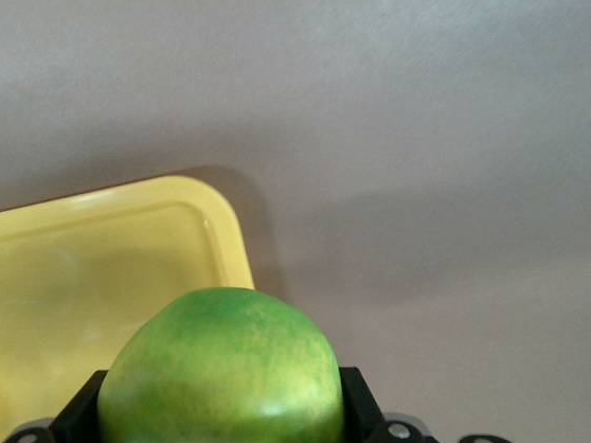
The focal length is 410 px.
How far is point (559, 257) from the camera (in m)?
0.264
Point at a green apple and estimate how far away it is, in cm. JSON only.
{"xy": [222, 391], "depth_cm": 11.1}
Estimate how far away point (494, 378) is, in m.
0.298
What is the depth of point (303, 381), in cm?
11.8
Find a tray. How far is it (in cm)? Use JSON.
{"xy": [32, 296], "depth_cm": 28.7}
